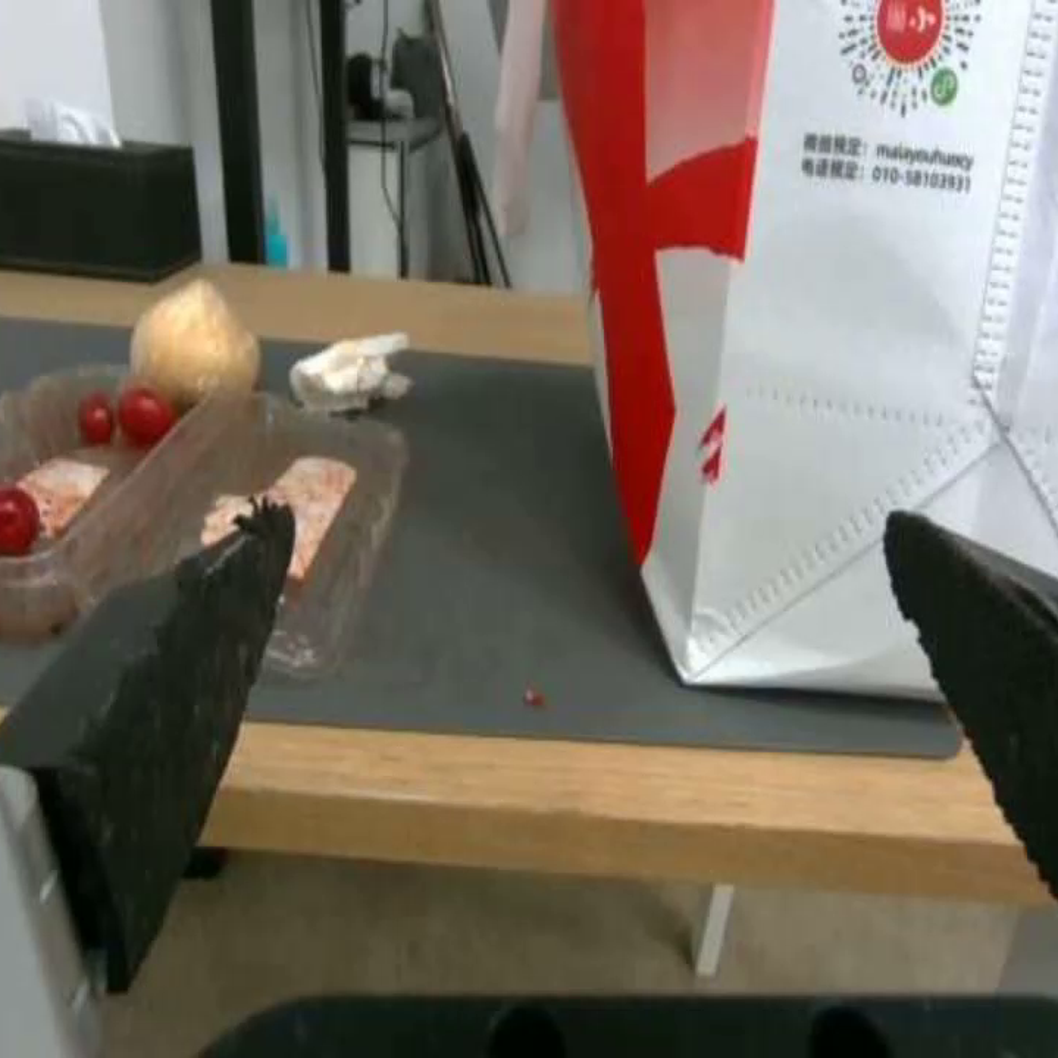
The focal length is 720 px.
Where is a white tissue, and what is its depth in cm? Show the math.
Pixel: (56, 122)
Edge pixels: (27, 118), (112, 128)
Apparent span = √((112 - 27)² + (128 - 118)²) = 86 px
Real span ≈ 8.8 cm
Depth = focal length · real span / apparent span = 720 · 8.8 / 86 = 73.7 cm
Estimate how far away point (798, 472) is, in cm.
26.9
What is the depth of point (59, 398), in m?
0.41
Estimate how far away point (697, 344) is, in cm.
26.7
